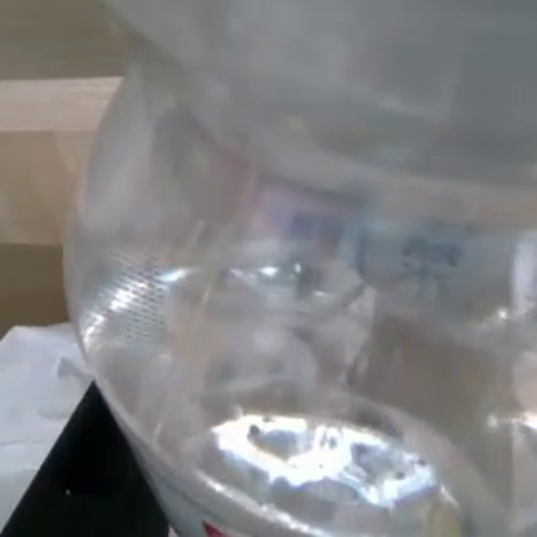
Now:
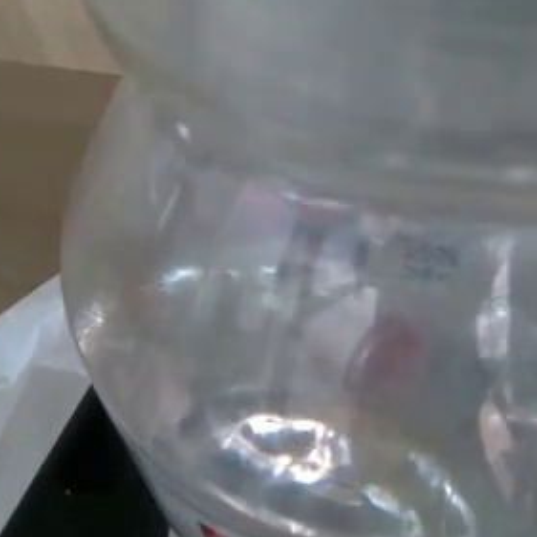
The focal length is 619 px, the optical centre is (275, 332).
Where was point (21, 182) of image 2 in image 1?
out of view
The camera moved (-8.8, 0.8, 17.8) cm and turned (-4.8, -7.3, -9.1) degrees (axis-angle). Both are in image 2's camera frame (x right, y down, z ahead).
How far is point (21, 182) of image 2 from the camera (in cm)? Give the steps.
Match in image 1: out of view, so can't triangulate
Depth ≈ 40.5 cm
